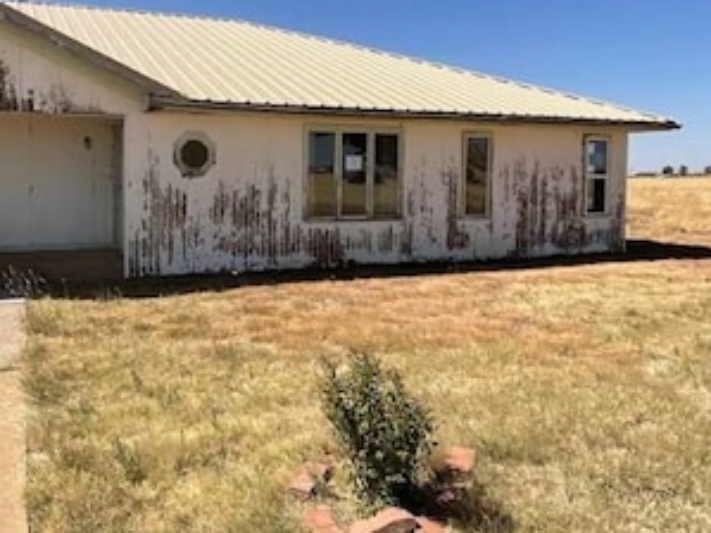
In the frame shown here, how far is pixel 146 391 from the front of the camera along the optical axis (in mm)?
5546

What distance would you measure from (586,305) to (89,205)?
860 cm

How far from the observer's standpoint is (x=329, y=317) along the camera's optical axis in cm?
879

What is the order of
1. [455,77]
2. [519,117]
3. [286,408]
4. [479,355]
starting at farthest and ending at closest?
1. [455,77]
2. [519,117]
3. [479,355]
4. [286,408]

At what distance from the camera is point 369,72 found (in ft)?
50.8

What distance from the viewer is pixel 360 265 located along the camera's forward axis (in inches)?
522

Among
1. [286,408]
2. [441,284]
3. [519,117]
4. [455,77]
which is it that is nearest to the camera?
[286,408]

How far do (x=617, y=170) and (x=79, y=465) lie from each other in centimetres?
1465

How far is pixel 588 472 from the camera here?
15.2 ft

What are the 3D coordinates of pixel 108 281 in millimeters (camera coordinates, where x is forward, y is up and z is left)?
(10429, -231, 3611)

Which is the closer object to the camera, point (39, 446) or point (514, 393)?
point (39, 446)

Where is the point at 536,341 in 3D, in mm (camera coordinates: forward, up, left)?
(8015, -721, -1749)

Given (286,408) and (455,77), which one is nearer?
(286,408)

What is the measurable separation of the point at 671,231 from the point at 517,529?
21044mm

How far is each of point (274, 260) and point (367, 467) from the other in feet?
28.2

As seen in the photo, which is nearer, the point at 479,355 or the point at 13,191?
the point at 479,355

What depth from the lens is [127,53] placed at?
1278 centimetres

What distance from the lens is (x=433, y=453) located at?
4572 millimetres

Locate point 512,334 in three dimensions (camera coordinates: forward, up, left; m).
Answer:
(8.32, -0.68, -1.58)

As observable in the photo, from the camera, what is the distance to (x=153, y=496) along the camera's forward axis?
382 cm

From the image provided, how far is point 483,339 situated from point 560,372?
1.28 metres

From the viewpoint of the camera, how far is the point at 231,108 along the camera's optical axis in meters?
11.1

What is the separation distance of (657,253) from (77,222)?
12.1m
